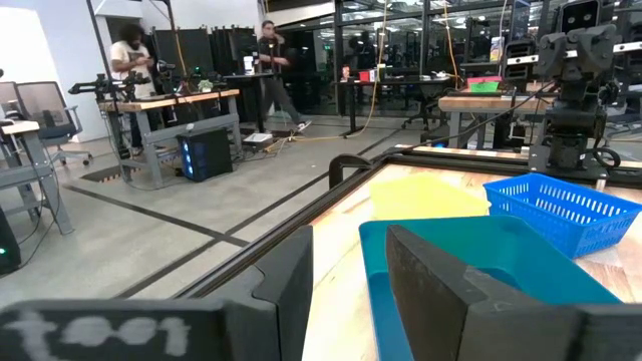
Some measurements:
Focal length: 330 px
Q: Is the gripper currently to the right of the blue basket @ (600,222), so that it must move left?
[A] No
[B] Yes
A: [A] No
Q: What forward distance along the gripper's pointing direction separates the fingertips from the blue basket @ (600,222)?
[A] 239 millimetres
[B] 114 millimetres
A: [A] 239 millimetres
